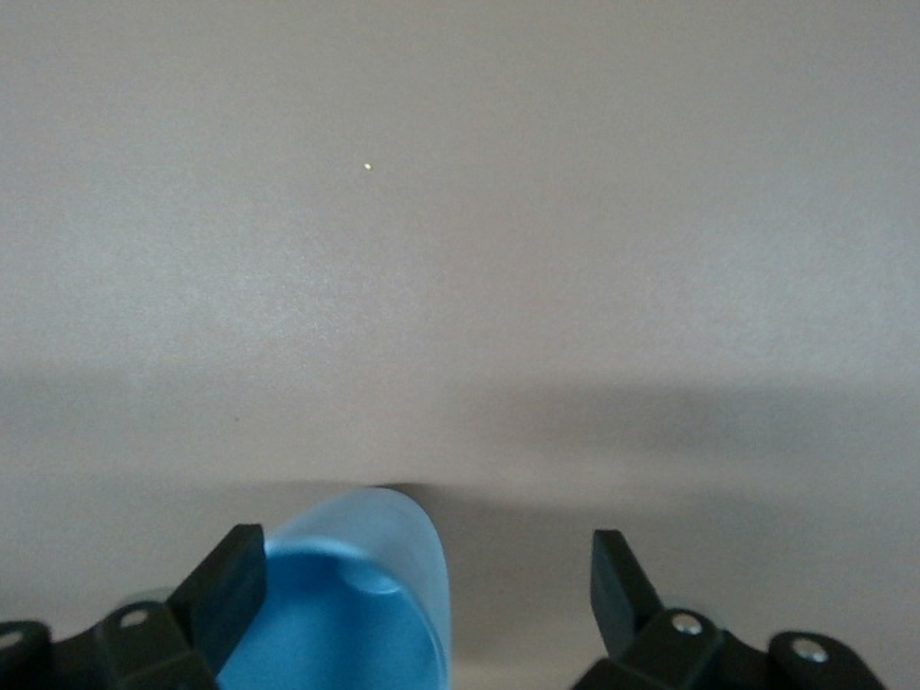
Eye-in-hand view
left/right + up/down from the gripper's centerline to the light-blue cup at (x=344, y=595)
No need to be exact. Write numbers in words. left: four centimetres; down: five centimetres
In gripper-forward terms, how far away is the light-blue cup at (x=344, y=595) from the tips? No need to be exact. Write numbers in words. eight centimetres
